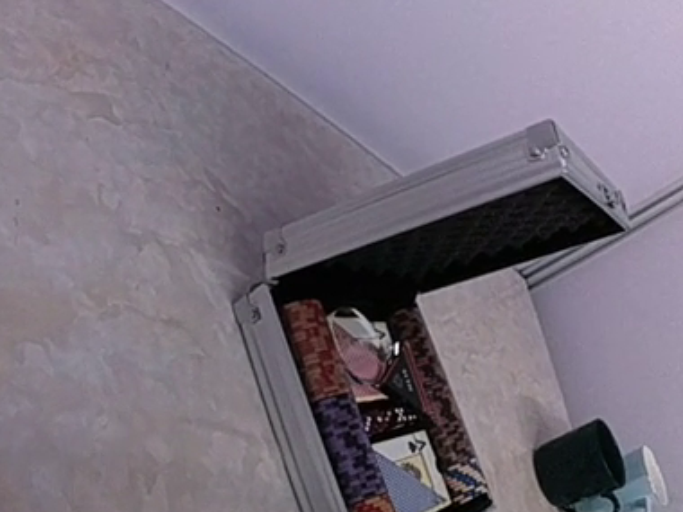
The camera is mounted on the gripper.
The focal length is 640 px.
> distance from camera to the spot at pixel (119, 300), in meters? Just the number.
0.352
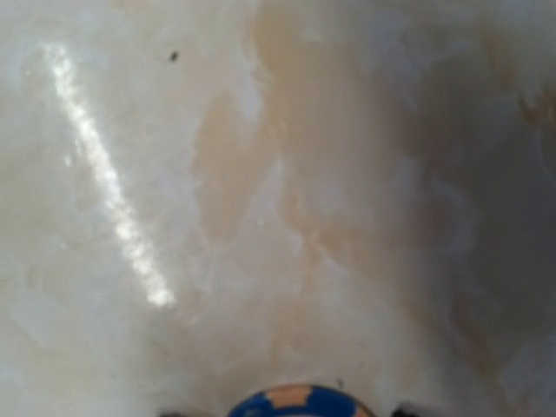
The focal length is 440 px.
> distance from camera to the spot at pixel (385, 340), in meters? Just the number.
0.092
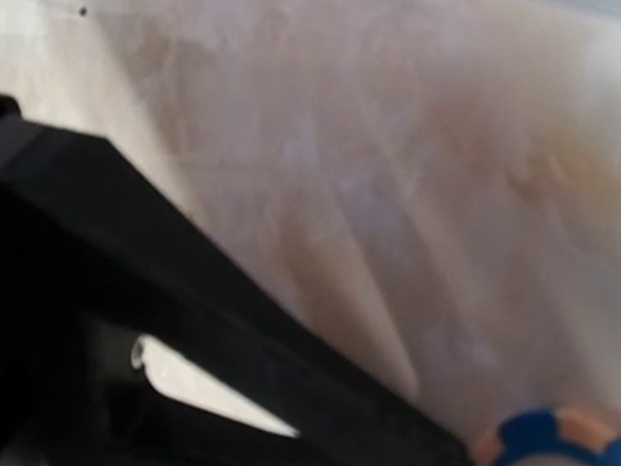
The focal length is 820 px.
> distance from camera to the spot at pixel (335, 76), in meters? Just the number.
0.142
